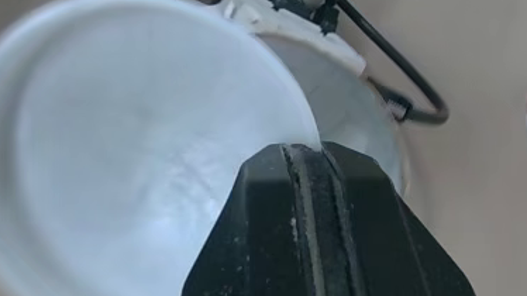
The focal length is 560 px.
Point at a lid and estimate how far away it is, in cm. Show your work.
Location: (121, 229)
Endpoints: (11, 295), (209, 10)
Span in pixels = √((209 - 11)² + (295 - 10)²) = 347 px
Actual span ≈ 6.4 cm
Depth = focal length × actual span / span in pixels = 560 × 6.4 / 347 = 10.3 cm
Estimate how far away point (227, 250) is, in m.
0.067
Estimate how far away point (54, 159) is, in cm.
11.1
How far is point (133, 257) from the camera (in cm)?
11.3
